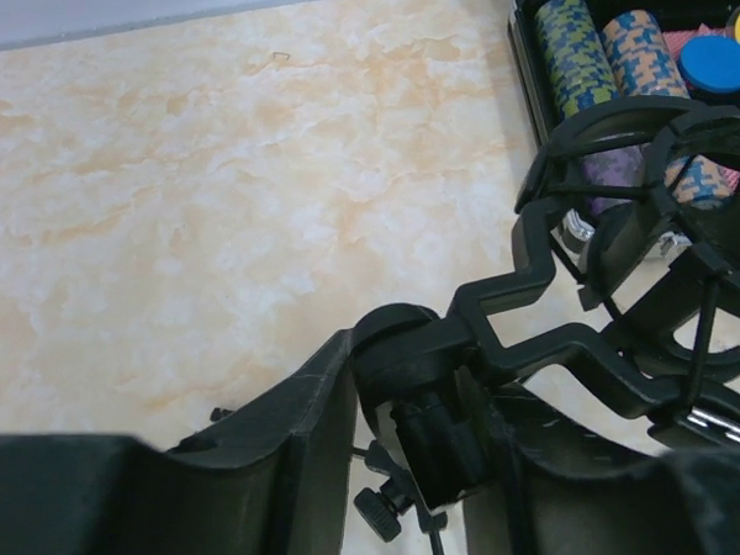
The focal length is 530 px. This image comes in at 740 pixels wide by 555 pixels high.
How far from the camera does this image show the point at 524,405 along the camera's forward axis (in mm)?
91

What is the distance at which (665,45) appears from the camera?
0.34 metres

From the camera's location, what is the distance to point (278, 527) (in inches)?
2.68

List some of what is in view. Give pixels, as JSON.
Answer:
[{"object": "black plastic ring-cage stand", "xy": [535, 348]}]

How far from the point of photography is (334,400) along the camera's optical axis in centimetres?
11.5

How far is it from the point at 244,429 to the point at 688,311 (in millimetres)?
89

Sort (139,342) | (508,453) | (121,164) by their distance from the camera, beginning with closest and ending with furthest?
(508,453) < (139,342) < (121,164)

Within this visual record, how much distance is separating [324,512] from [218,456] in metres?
0.05

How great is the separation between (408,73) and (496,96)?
0.07m

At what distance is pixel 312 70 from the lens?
0.41 metres

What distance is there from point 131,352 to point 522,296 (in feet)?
0.87

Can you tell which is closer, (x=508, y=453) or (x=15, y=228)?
(x=508, y=453)

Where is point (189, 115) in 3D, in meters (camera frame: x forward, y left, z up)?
(0.391, 0.130, 0.117)

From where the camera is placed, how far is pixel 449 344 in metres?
0.10

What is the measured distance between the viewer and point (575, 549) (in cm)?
5.2

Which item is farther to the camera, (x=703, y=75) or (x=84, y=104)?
(x=84, y=104)

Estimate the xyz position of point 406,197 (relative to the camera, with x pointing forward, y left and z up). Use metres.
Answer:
(0.347, -0.024, 0.052)

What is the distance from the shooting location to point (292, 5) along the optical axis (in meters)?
0.44
